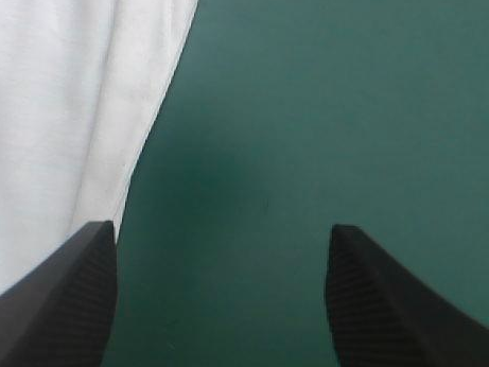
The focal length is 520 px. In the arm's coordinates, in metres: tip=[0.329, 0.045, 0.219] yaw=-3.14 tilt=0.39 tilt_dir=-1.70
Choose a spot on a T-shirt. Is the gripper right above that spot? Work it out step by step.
T-shirt: at (17, 85)
Where the gripper would land: (202, 196)
Offset right in the picture ≈ -0.089 m
Offset up in the picture ≈ 0.051 m
Picture right, in the arm's axes = (cos(yaw), sin(yaw)) = (cos(-3.14), sin(-3.14)) = (-1.000, -0.002)
Picture up, in the arm's axes = (-sin(yaw), cos(yaw)) = (0.002, -1.000)
Move = offset right · picture right + offset up · picture up = -0.089 · (-1.000, -0.002) + 0.051 · (0.002, -1.000) = (0.089, -0.051) m
New position = tip + move = (0.329, 0.045) + (0.089, -0.051) = (0.418, -0.006) m
Length of the move = √(0.089² + (-0.051)²) = 0.103 m
Lined up (within 0.02 m)? 0.103 ≥ 0.02, so no
